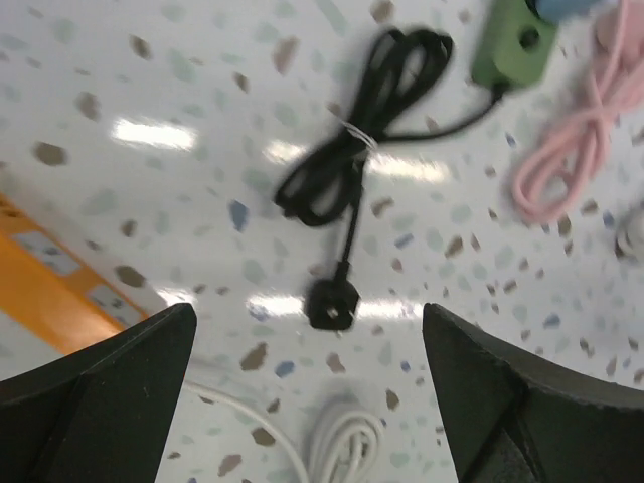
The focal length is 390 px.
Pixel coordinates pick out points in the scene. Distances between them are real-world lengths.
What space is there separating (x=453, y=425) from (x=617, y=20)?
0.36 m

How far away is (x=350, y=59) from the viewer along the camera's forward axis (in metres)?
0.28

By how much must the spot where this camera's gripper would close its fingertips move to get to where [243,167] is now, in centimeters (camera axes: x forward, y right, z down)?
(12.7, -5.2, -7.9)

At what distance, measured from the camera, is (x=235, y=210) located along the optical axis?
27.9 cm

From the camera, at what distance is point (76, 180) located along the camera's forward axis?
252 millimetres

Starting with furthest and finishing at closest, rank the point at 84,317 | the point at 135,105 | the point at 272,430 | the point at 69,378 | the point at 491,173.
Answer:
the point at 491,173 → the point at 272,430 → the point at 135,105 → the point at 84,317 → the point at 69,378

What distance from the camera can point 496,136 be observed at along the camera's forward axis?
0.32 meters

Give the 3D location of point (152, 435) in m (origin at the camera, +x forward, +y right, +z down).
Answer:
(0.111, -0.050, 0.055)

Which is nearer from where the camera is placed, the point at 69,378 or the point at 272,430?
the point at 69,378

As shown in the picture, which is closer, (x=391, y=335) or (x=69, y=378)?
(x=69, y=378)

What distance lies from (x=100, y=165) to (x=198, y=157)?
6.2 cm

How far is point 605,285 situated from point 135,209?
41.2 cm

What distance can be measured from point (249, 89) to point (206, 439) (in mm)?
261

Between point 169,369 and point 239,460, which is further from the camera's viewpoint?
point 239,460

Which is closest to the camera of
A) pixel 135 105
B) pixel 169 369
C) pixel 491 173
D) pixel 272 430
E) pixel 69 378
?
pixel 69 378

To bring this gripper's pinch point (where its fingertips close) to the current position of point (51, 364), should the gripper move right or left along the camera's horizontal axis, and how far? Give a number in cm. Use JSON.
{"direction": "left", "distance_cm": 5.3}

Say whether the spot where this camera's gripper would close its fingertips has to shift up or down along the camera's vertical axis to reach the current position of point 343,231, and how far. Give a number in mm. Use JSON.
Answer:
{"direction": "up", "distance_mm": 34}

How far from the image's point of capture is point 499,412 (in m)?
0.08

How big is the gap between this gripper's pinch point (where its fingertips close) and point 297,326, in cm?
15.9

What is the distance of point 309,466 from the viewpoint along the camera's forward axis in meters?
0.32

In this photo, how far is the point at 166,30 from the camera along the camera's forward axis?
0.824 ft

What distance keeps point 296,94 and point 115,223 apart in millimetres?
152

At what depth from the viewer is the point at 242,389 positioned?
0.30 meters

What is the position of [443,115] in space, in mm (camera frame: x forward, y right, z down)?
(305, 89, -101)

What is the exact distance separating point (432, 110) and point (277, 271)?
17.1cm

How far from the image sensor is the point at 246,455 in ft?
1.01

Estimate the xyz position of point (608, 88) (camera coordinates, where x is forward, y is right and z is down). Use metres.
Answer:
(0.305, 0.220, -0.123)
